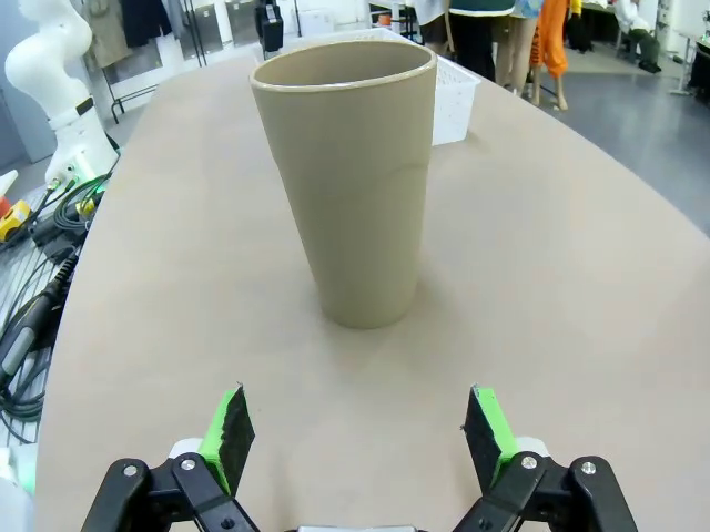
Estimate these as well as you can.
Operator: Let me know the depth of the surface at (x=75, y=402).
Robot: 23.2 cm
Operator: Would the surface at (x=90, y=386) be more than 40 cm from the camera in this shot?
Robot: Nope
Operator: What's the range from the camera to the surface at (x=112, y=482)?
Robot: 7.6 cm
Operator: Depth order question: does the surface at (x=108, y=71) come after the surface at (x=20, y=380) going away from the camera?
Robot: Yep
